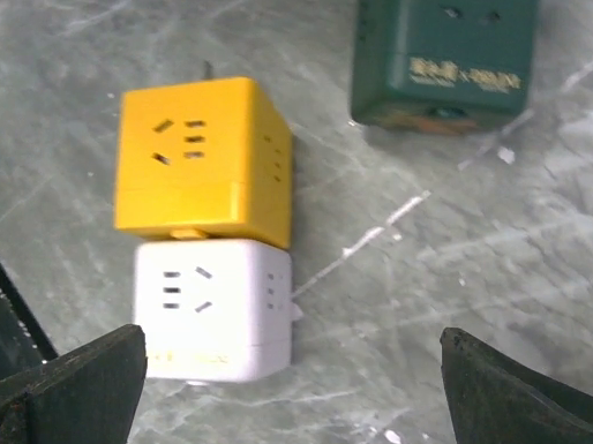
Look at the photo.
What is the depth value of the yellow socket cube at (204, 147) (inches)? approximately 7.6 in
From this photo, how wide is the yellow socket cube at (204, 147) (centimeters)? approximately 7.5 cm
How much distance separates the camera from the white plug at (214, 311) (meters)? approximately 0.200 m
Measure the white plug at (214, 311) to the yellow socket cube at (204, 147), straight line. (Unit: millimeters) approximately 65 mm
